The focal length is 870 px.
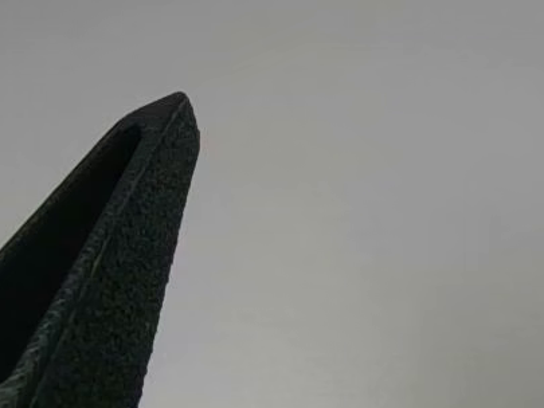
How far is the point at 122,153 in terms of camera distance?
0.113 metres

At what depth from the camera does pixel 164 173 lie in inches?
4.52

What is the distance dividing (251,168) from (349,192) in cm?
4.1

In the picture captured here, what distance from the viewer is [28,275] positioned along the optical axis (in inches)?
3.78

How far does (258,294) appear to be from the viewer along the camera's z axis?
287 millimetres

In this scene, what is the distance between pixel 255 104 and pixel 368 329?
122 mm

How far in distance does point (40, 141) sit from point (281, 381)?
0.160 m

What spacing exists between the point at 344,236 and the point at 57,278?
20.1cm

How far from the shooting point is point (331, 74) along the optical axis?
1.159 feet

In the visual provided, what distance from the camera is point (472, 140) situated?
1.011 feet

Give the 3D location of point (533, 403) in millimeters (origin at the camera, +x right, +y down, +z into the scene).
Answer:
(72, 56, 234)

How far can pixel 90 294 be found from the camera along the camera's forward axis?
95 mm

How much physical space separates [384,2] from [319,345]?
0.175 metres

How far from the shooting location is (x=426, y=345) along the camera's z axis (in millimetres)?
256

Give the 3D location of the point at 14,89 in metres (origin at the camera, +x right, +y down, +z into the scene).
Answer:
(-0.105, -0.049, 0.399)

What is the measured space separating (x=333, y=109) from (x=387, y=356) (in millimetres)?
115

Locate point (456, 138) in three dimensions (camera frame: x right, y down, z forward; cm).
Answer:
(6.7, -2.4, 31.1)

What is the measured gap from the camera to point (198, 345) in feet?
0.917
